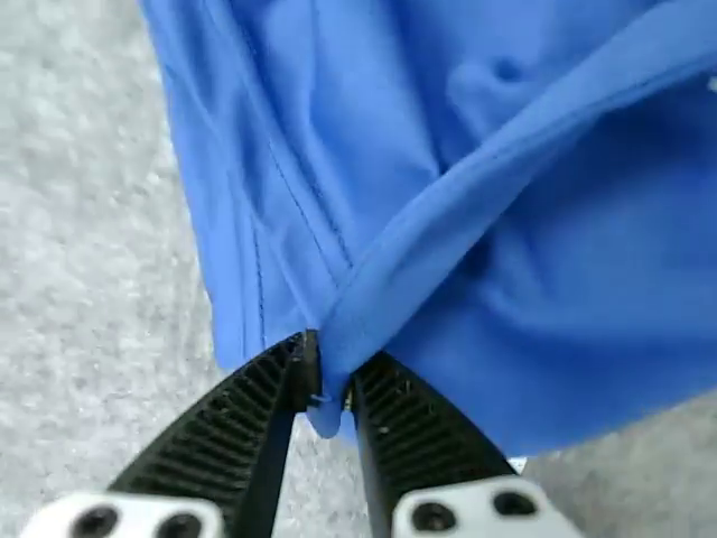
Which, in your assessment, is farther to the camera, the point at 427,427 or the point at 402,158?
the point at 402,158

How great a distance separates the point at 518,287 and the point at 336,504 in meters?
0.09

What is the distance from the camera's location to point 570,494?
0.536ft

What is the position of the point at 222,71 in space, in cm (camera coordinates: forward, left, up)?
(13.7, 3.3, 5.1)

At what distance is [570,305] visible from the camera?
142 mm

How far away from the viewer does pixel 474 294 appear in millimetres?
144

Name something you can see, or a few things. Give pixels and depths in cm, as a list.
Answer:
- blue shirt (505, 225): 13.9 cm

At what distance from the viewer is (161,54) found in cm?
13.9

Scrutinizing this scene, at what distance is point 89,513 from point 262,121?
0.10 metres

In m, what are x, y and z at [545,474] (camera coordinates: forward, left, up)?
(0.162, -0.063, -0.067)

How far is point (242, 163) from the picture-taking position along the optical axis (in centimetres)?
14.0

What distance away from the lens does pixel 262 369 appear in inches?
4.34

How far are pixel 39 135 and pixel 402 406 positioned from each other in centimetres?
13.0

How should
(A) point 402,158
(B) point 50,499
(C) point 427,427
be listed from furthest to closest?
(B) point 50,499 → (A) point 402,158 → (C) point 427,427

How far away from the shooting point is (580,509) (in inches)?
6.47

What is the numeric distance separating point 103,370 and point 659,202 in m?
0.17

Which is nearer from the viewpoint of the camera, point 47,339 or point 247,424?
point 247,424

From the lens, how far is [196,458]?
3.33 inches
